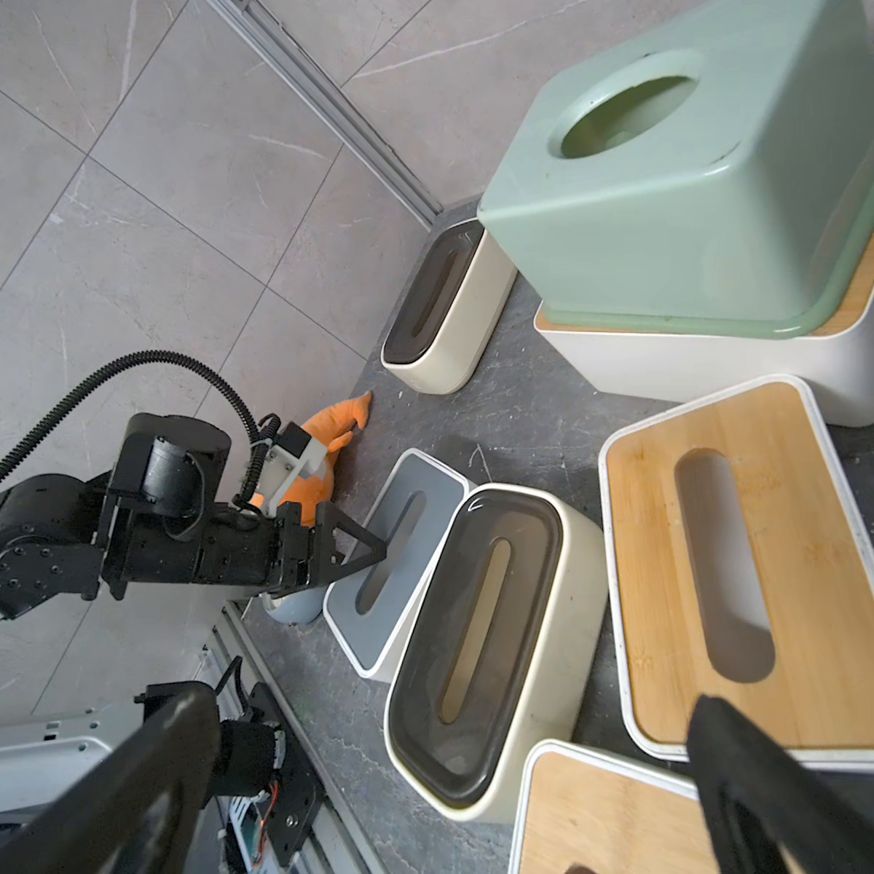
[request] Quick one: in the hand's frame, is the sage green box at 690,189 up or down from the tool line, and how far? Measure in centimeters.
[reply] 8.3 cm up.
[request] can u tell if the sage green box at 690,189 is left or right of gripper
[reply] Right.
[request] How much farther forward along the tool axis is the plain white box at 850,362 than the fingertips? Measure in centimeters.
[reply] Approximately 17.1 cm.
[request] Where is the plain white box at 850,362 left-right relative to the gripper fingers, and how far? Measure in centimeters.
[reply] 19.2 cm to the right.
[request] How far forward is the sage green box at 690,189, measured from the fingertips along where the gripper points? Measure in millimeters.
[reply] Approximately 161 mm.
